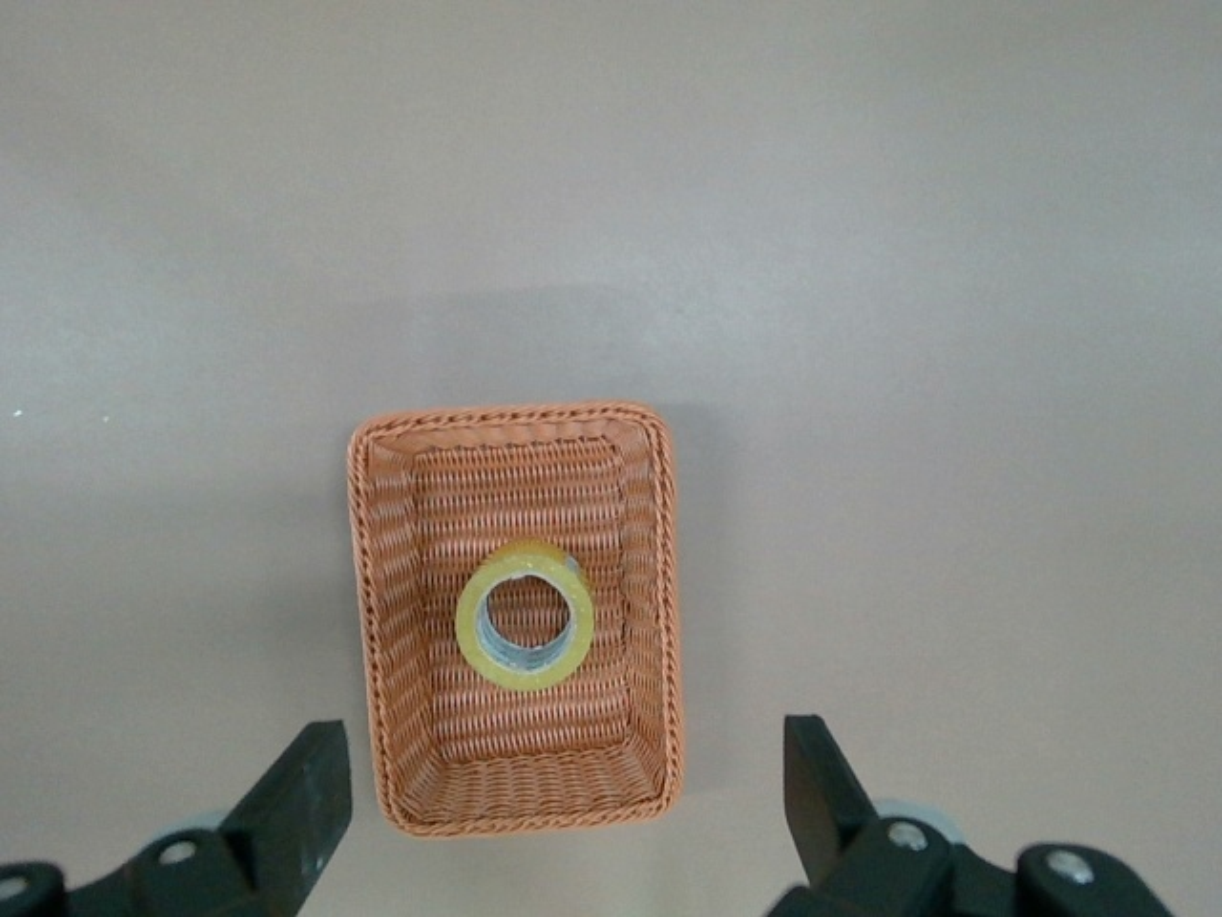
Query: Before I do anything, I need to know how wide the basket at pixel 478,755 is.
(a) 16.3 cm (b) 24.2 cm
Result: (b)
